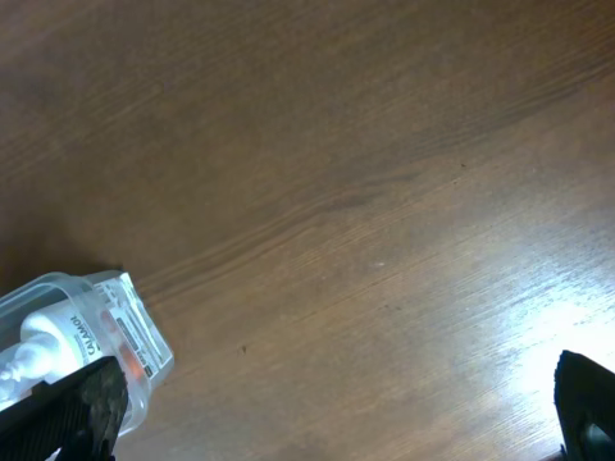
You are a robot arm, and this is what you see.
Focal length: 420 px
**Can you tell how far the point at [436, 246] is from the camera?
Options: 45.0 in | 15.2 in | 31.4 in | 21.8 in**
15.2 in

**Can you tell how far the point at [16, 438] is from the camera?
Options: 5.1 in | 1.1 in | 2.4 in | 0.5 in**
2.4 in

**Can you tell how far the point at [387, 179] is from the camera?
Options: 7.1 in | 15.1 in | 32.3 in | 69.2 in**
15.1 in

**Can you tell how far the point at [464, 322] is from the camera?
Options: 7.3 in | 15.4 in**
15.4 in

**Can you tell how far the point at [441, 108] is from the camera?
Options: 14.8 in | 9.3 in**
14.8 in

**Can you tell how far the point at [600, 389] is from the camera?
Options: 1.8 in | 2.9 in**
2.9 in

